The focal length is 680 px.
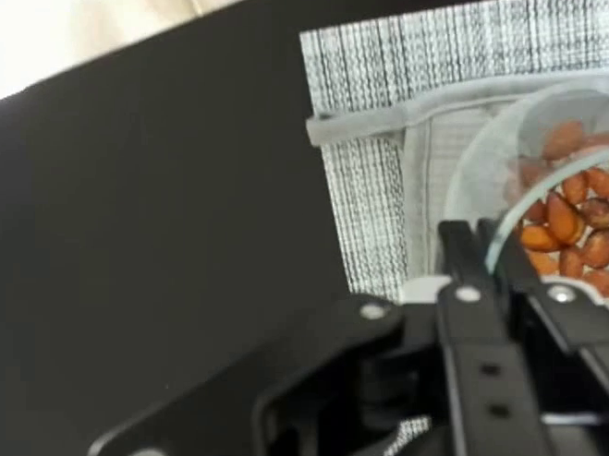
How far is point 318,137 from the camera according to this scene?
28.7 cm

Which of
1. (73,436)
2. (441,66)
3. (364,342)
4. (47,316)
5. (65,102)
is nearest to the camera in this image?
(364,342)

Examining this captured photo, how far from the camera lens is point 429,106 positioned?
0.270m

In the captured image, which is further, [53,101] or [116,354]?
[116,354]

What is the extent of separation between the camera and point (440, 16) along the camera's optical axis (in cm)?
26.3

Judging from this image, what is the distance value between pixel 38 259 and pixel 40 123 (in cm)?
6.9

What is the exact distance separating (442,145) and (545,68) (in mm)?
51

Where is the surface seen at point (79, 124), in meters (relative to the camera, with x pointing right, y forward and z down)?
(-0.099, 0.305, -0.046)

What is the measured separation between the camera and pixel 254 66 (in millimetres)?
283

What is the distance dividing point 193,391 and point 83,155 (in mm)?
232

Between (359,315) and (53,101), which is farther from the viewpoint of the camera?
(53,101)

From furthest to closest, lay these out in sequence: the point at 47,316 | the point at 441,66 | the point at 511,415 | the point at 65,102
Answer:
the point at 47,316
the point at 65,102
the point at 441,66
the point at 511,415

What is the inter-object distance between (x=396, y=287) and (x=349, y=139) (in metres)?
0.074

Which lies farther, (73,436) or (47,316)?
(73,436)

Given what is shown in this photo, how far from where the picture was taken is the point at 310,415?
103 mm

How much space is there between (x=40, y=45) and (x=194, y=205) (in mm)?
906

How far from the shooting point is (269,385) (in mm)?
102

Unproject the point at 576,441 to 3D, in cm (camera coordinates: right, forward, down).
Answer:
(3.7, 9.1, 2.9)

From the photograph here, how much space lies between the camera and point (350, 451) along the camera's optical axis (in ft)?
0.392

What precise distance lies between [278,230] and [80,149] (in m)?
0.095

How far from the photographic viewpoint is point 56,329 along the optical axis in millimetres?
352

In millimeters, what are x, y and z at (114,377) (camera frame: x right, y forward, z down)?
(-97, 358, 76)

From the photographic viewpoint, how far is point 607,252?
0.263 m
